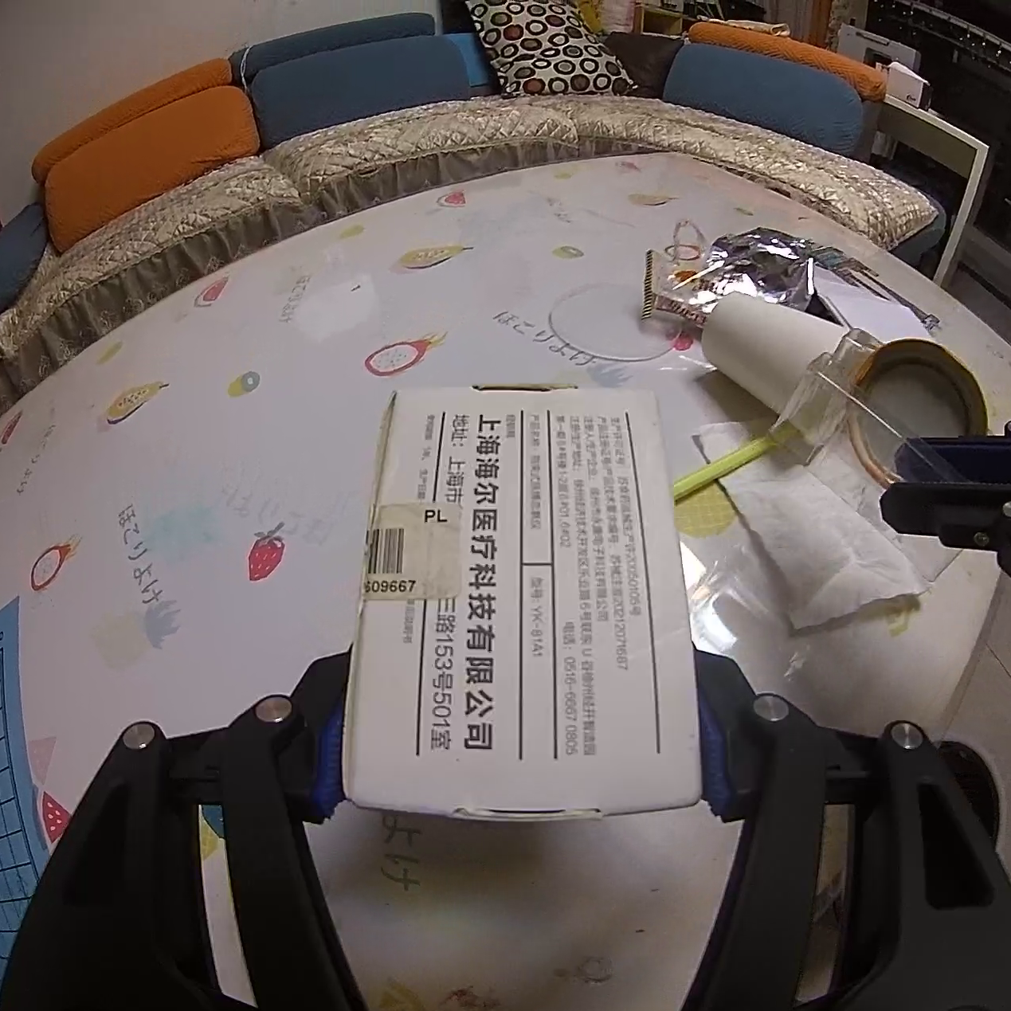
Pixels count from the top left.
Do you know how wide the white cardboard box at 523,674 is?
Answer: Around 6 centimetres, I'd say.
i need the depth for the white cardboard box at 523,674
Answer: Roughly 8 centimetres.
